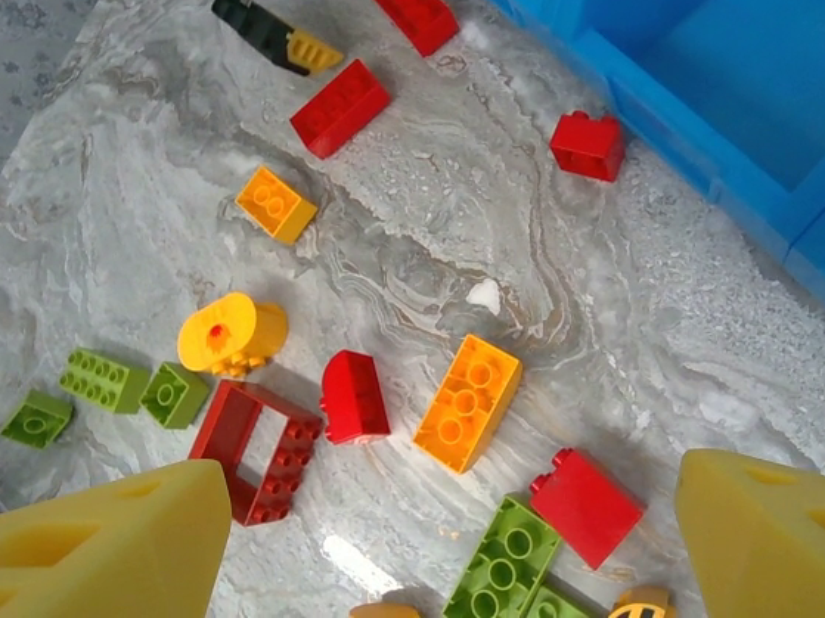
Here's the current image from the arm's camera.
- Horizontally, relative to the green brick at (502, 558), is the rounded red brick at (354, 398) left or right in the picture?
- left
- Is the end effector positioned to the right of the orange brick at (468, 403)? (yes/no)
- no
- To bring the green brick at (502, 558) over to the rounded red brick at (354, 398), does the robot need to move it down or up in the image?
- up
